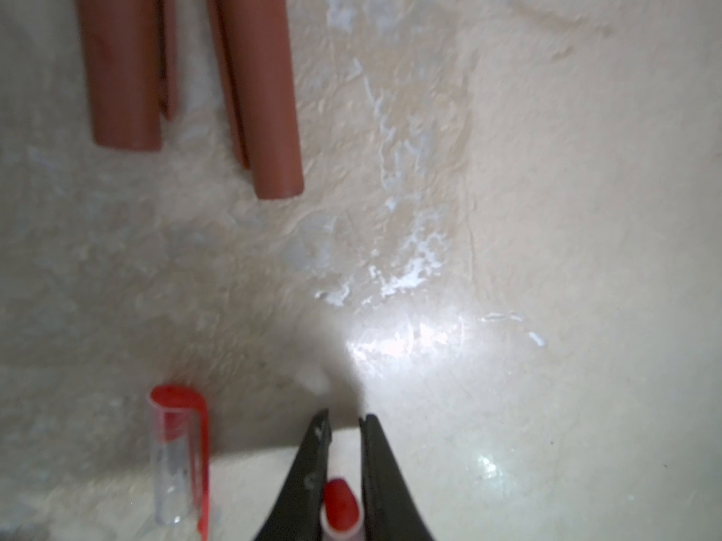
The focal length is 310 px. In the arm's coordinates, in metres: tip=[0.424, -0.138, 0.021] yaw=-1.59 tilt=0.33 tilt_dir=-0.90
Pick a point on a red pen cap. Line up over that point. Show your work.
Red pen cap: pixel (341, 511)
Where the gripper would land: (347, 433)
Offset right in the image ≈ -0.007 m
Offset up in the image ≈ 0.001 m
Image right, in the arm's axes = (cos(yaw), sin(yaw)) = (cos(-1.59), sin(-1.59)) = (-0.019, -1.000)
Image up, in the arm's axes = (-sin(yaw), cos(yaw)) = (1.000, -0.019)
Move = offset right · image right + offset up · image up = -0.007 · (-0.019, -1.000) + 0.001 · (1.000, -0.019) = (0.001, 0.007) m
Goal = tip + move = (0.424, -0.138) + (0.001, 0.007) = (0.425, -0.131) m
Distance to move = √(0.001² + 0.007²) = 0.007 m
Lined up before moving (within 0.02 m)? 0.007 < 0.02, so yes
